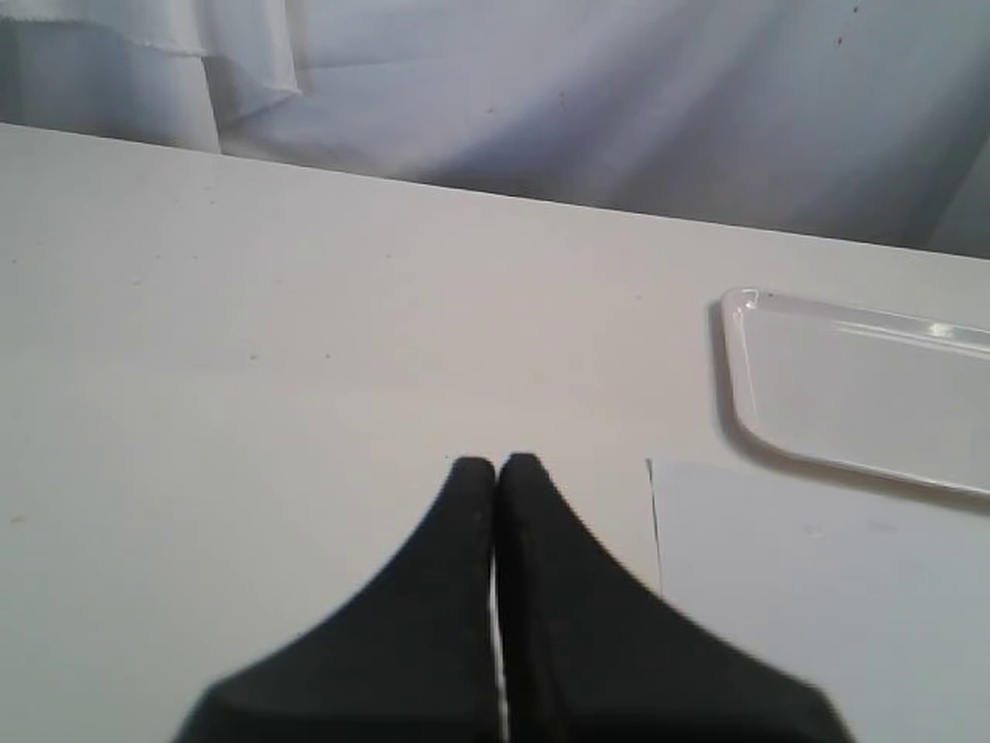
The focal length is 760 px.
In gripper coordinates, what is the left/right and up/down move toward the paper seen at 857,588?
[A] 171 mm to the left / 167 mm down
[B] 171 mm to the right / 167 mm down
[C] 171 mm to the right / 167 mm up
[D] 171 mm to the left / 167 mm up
B
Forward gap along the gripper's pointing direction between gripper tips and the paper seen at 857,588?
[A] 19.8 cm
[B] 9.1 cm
A
